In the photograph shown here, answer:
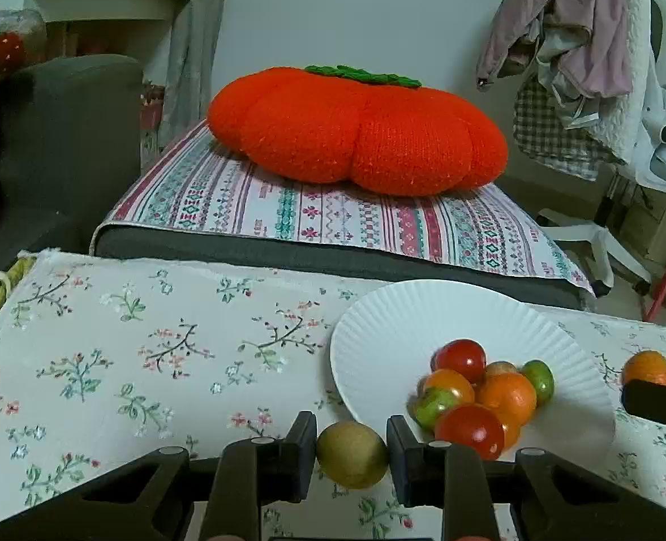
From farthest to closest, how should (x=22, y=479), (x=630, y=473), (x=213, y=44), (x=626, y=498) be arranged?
(x=213, y=44) > (x=630, y=473) > (x=22, y=479) > (x=626, y=498)

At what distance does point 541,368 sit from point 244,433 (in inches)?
8.28

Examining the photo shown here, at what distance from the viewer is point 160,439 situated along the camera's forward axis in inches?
8.81

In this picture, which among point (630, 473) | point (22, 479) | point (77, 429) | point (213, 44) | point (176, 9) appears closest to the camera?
point (22, 479)

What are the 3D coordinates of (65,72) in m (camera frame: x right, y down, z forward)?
(-0.291, -0.228, 0.358)

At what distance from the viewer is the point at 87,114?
1.317 ft

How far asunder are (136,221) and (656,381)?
40.9 cm

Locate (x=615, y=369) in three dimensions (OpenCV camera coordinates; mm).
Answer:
(293, 93, 358)

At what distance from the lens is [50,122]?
364 millimetres

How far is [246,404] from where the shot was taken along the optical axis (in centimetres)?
25.8

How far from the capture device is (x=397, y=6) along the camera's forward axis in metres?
1.518

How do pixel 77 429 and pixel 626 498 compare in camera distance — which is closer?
pixel 626 498

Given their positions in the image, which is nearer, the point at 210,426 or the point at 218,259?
the point at 210,426

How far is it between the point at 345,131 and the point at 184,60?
150.0cm

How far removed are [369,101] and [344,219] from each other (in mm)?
124

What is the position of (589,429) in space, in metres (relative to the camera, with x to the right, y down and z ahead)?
(0.178, 0.105, 0.238)

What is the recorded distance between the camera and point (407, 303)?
332mm

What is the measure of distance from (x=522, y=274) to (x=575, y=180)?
5.640ft

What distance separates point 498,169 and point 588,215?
172.7 centimetres

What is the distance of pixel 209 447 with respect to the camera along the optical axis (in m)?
0.226

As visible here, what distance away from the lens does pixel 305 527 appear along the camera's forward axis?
0.632 feet

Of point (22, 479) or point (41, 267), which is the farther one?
point (41, 267)

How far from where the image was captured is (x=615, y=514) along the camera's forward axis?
53mm
